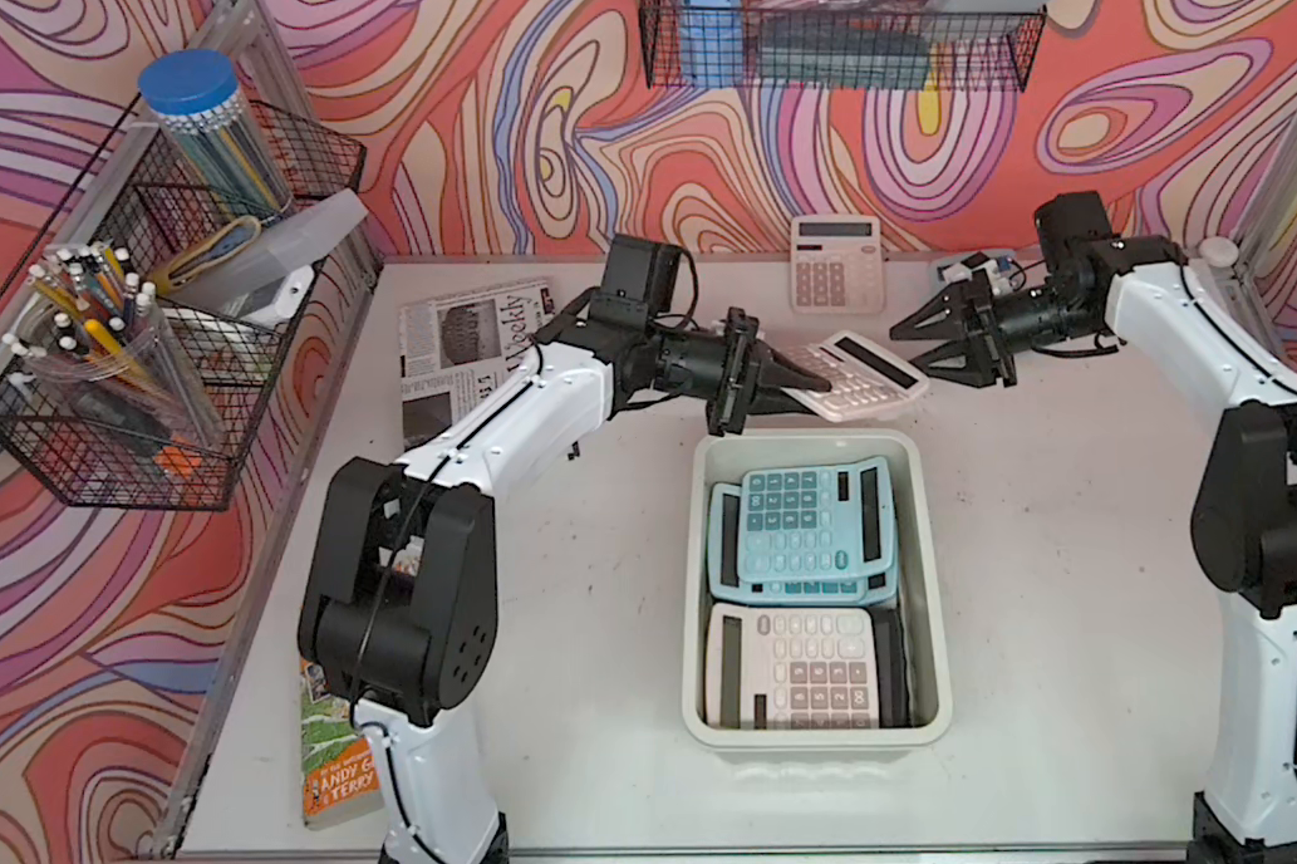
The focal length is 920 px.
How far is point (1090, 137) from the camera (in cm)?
112.8
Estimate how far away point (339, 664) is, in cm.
50.9
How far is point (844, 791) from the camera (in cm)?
82.0
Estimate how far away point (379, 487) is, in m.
0.507
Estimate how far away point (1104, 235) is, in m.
0.818
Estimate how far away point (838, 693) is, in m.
0.784
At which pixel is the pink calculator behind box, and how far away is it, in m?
(766, 664), 0.798 m
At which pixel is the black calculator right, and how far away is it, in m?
(890, 641), 0.813 m
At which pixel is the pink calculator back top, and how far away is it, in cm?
(845, 251), 120.4 cm
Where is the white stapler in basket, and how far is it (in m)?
(266, 286), 0.737 m
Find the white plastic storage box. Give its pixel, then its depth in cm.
(815, 627), 82.0 cm
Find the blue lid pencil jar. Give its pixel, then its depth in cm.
(195, 92), 70.2 cm
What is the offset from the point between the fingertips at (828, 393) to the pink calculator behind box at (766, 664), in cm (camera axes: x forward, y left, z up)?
-1.5, 5.4, -23.4
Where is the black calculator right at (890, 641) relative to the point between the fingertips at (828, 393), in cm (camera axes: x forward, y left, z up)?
0.0, -5.5, -21.9
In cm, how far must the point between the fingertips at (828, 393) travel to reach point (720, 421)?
10.4
